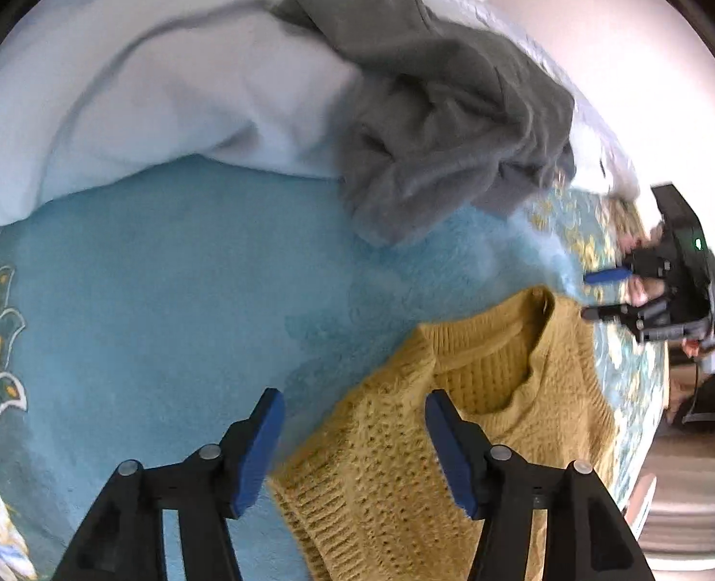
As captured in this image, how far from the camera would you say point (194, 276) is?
13.7 cm

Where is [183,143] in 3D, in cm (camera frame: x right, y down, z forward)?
(-9.5, -8.4, 13.0)

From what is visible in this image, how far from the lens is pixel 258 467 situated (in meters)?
0.07

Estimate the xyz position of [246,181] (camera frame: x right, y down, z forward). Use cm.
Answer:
(-6.5, -6.5, 15.8)

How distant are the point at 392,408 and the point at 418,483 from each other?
49mm

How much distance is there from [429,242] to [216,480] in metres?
0.17

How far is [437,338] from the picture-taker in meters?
0.17

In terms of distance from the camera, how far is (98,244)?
0.385 feet

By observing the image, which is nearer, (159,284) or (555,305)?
(159,284)

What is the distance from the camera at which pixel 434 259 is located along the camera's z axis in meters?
0.19

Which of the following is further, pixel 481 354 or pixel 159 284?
pixel 481 354

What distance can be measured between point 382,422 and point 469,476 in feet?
0.27

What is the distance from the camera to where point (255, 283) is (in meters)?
0.15

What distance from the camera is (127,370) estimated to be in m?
0.11

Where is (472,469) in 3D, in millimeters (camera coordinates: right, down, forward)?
(32, 48, 65)

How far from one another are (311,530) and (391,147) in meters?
0.21

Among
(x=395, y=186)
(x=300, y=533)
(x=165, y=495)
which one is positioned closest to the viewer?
(x=165, y=495)

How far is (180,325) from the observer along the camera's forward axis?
12.9cm

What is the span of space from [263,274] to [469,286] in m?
0.13

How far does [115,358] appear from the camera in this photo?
0.363 feet

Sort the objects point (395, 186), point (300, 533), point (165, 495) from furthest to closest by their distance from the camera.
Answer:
point (395, 186) → point (300, 533) → point (165, 495)

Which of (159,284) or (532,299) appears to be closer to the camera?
(159,284)

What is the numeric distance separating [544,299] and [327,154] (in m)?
0.20
